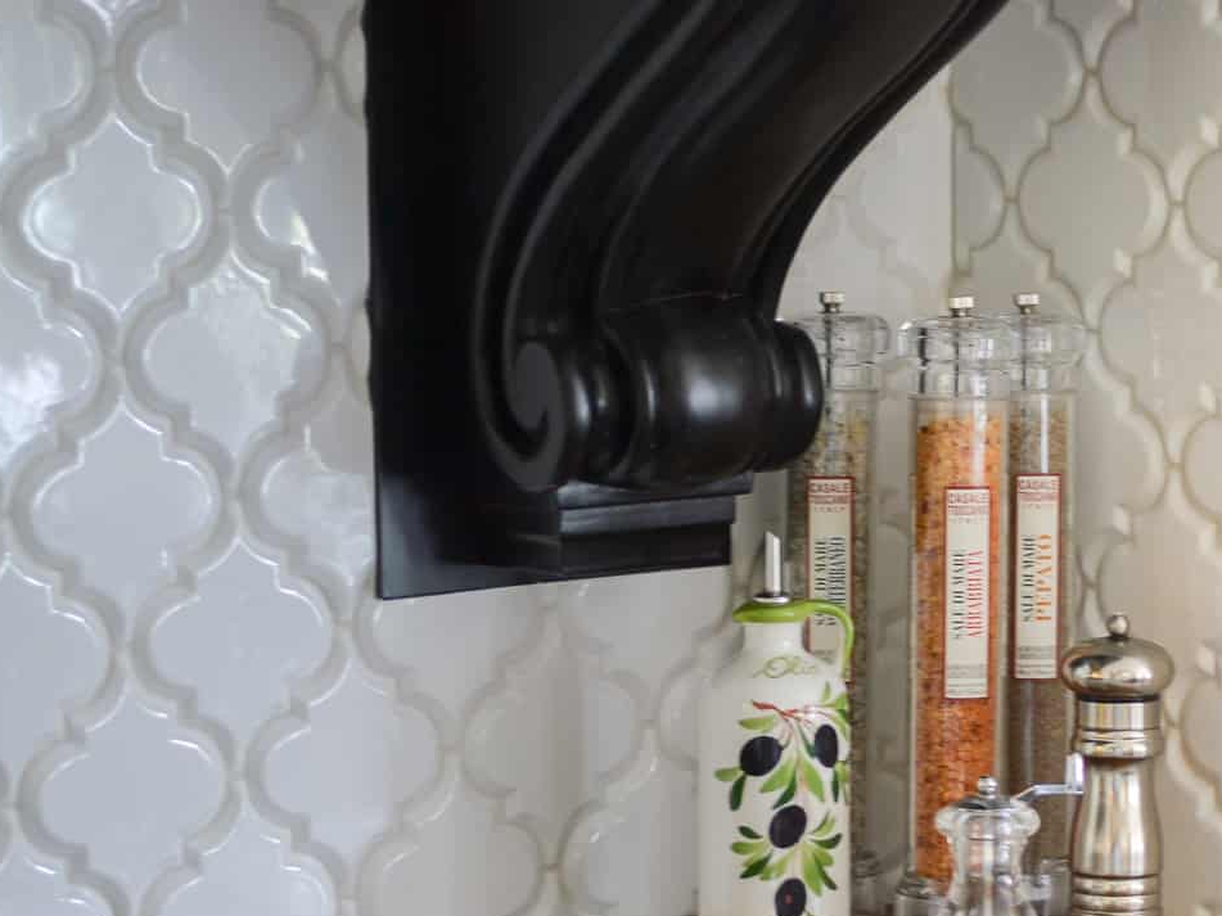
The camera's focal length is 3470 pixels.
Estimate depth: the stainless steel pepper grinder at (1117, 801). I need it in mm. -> 1982 mm
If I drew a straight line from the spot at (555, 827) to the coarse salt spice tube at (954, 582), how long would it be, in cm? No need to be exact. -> 28 cm
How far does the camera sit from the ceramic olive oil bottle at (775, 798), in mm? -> 1941 mm
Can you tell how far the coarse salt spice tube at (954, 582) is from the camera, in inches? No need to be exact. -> 80 in
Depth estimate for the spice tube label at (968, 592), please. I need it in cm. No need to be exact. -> 203 cm
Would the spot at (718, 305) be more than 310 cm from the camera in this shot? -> no
